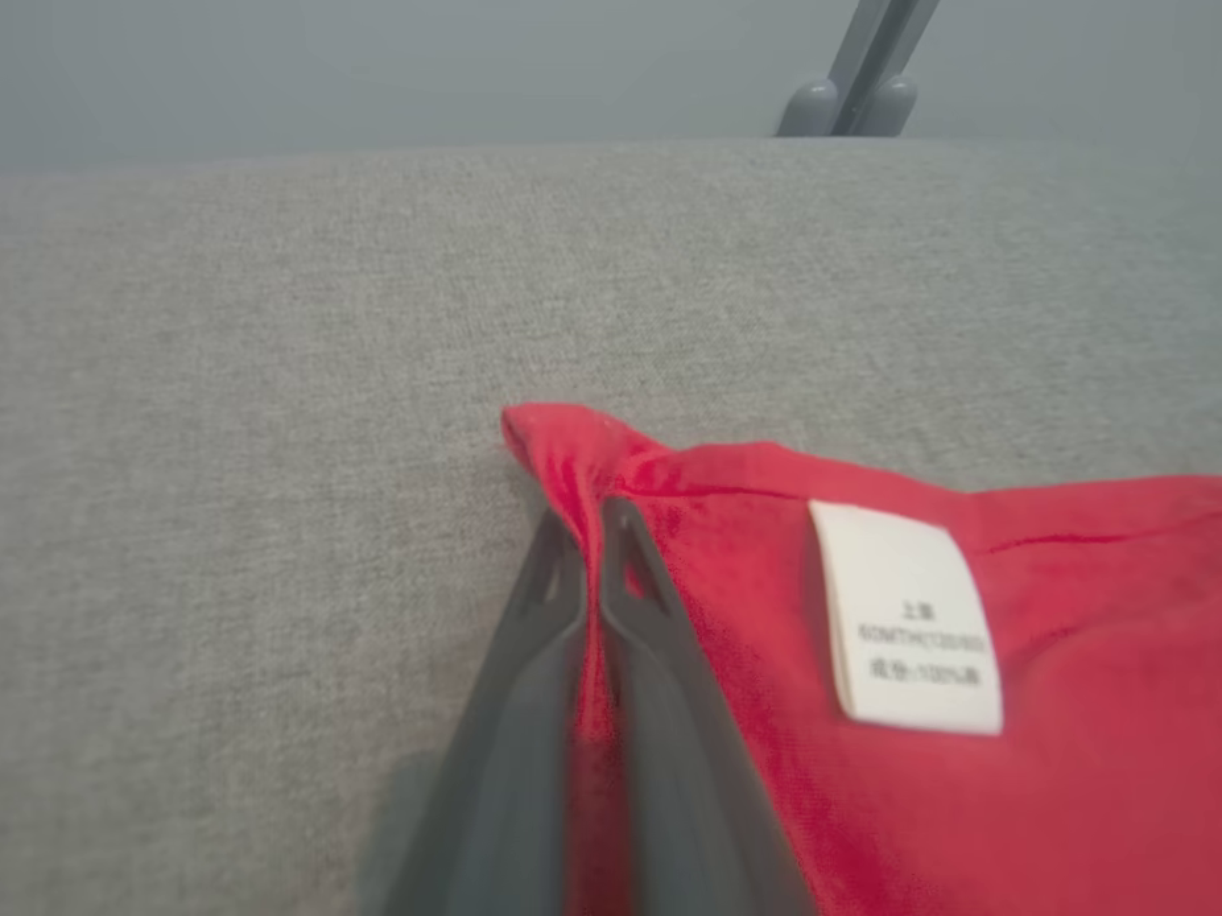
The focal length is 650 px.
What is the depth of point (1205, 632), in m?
0.107
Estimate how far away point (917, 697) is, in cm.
9.3
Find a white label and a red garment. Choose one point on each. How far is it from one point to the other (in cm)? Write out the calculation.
White label: pixel (905, 614), depth: about 9.8 cm
Red garment: pixel (1205, 779), depth: about 9.4 cm
Gap across the image: about 5.2 cm
Depth gap = 9.8 - 9.4 = 0.4 cm
Total distance = sqrt(gap across the image^2 + depth gap^2) = sqrt(5.2^2 + 0.4^2) = 5.2 cm
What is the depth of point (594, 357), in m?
0.138
